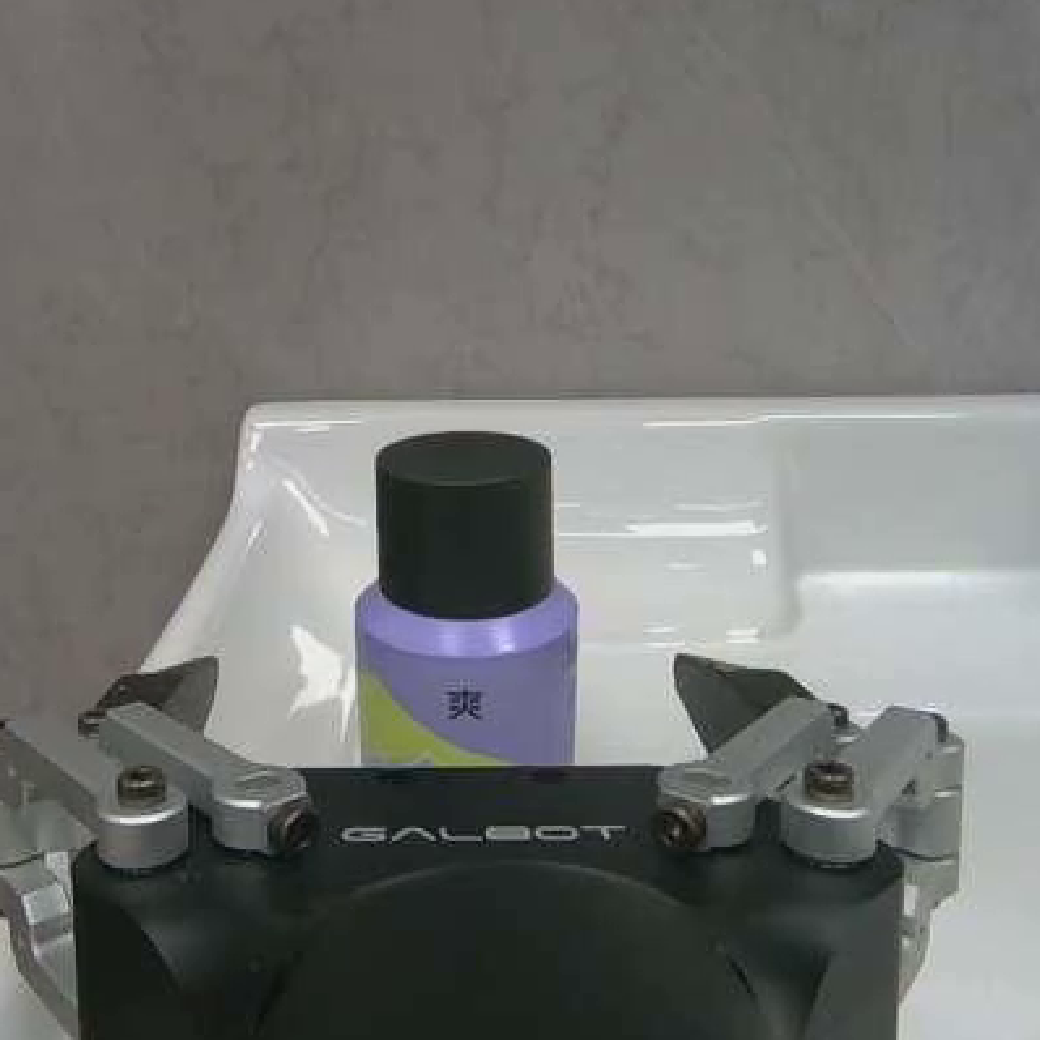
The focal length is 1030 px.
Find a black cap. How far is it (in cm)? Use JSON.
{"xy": [463, 500], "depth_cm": 18.8}
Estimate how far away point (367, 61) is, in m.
0.40
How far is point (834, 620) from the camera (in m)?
0.39
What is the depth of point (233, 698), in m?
0.30
